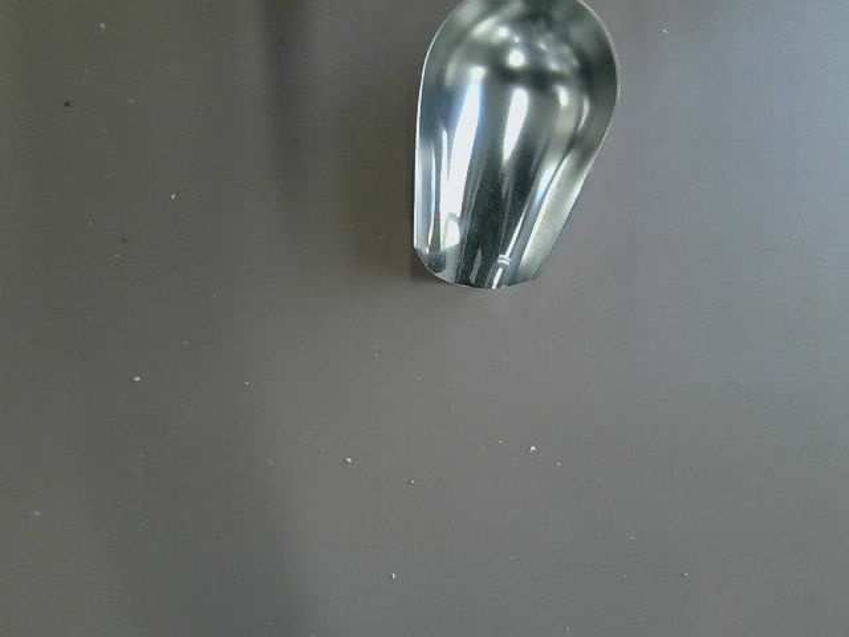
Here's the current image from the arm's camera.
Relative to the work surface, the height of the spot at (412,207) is 0.0cm.
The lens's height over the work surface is 33.2cm.
